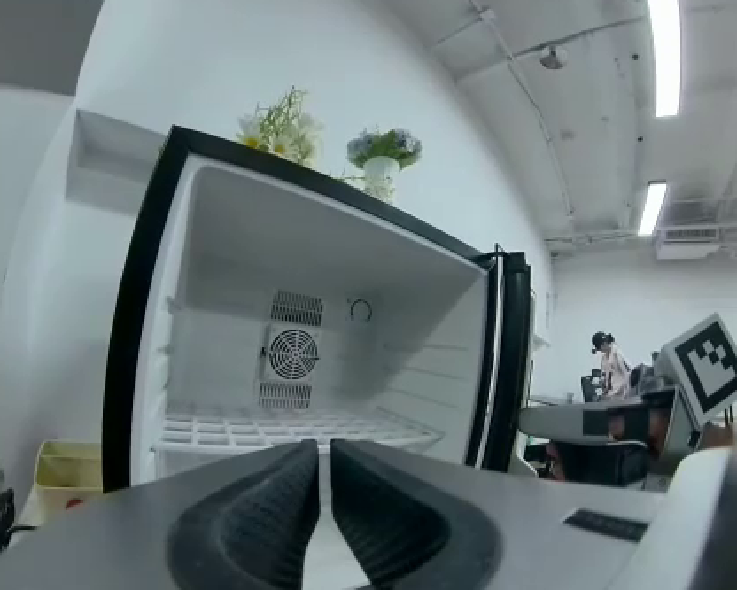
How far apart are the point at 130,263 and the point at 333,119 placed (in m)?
0.85

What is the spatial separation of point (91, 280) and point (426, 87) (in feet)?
5.38

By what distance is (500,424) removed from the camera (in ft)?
1.02

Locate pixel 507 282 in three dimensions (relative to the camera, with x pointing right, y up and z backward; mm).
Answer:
(185, 18, -348)

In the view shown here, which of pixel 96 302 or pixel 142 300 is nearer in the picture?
pixel 142 300

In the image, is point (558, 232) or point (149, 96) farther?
point (558, 232)

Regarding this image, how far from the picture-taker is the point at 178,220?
154 millimetres

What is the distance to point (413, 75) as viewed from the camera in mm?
1174

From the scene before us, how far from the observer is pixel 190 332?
308 millimetres

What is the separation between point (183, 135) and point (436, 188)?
122.5 centimetres

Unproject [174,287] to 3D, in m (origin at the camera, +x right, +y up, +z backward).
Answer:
(-0.153, 0.008, -0.178)

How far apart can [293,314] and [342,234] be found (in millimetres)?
182

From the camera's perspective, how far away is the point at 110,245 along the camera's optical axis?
1.411ft

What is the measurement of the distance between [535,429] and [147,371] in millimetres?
379

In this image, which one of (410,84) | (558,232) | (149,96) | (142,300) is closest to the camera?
(142,300)

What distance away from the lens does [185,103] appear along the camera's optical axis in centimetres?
43.4

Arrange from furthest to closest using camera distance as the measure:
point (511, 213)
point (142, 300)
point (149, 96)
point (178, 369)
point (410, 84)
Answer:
point (511, 213) > point (410, 84) > point (149, 96) > point (178, 369) > point (142, 300)

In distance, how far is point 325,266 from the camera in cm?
35.9

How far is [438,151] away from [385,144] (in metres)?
0.93

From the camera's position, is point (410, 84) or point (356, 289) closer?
point (356, 289)

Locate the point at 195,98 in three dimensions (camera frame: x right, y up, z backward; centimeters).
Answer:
(-36.5, 45.7, -44.9)

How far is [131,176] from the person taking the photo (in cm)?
46.1

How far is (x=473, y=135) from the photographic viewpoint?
5.292 feet
